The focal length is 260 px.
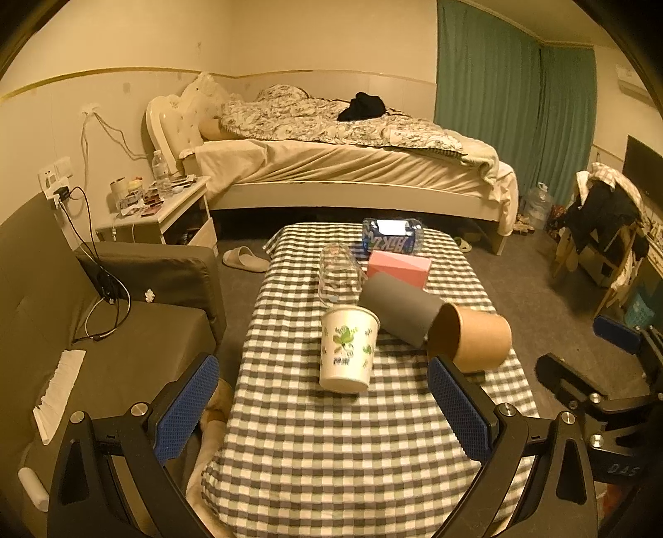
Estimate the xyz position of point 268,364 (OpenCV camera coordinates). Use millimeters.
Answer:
(-67, 102, 302)

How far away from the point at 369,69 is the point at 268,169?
6.200 feet

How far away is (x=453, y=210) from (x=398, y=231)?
1.069 m

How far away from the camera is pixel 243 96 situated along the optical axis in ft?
6.784

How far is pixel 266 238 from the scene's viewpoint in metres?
1.515

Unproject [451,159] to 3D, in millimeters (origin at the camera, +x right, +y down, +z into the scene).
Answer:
(676, -647, 1101)

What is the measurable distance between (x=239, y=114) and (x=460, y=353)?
5.357 feet

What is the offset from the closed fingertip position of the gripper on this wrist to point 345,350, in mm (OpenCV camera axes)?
(24, 34, 125)

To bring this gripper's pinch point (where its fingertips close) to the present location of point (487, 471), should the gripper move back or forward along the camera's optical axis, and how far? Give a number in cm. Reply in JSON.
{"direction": "back", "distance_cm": 9.0}

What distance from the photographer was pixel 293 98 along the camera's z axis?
5.009 feet

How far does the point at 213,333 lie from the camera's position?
0.739m

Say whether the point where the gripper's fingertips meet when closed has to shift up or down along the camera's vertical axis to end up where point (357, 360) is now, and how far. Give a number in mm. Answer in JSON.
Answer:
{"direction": "down", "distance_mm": 44}

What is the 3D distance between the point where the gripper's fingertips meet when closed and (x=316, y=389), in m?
0.173

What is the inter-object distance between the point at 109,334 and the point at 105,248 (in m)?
0.297

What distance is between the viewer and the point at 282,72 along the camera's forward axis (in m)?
1.922

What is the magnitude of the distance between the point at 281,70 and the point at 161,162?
80.33 inches

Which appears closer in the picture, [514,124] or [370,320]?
[370,320]

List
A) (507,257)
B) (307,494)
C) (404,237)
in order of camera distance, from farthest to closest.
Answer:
(507,257) → (404,237) → (307,494)

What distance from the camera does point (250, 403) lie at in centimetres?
26.1

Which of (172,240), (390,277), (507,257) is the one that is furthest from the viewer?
(507,257)

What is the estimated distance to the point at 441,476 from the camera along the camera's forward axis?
0.620ft

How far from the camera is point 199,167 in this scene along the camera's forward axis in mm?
1153

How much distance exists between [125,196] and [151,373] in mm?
789

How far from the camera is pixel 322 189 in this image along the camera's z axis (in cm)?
123.6

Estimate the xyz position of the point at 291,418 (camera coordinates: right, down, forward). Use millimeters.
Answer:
(-34, 148, 250)

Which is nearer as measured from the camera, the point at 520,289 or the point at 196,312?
the point at 196,312

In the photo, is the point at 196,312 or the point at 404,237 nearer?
the point at 404,237
